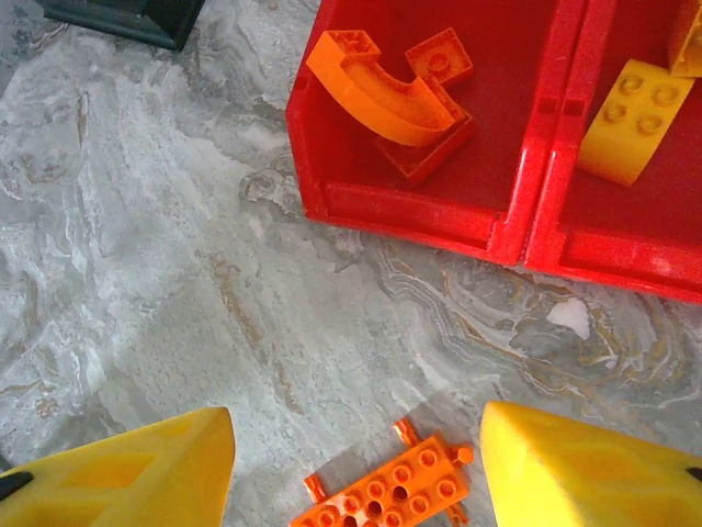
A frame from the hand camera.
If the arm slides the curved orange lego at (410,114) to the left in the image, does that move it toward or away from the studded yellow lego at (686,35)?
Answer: away from
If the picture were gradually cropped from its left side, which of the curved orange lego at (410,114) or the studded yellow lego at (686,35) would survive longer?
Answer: the studded yellow lego
